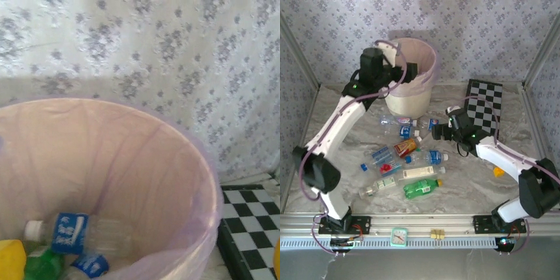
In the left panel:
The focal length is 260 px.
How far past the fingertips, in the pointing direction, is the translucent pink bag seen at (128, 150), in millimeters?

roughly 271 mm

What lateral offset separates the translucent pink bag seen at (128, 150) from the gripper's fingertips, in millimeters?

left 27 mm

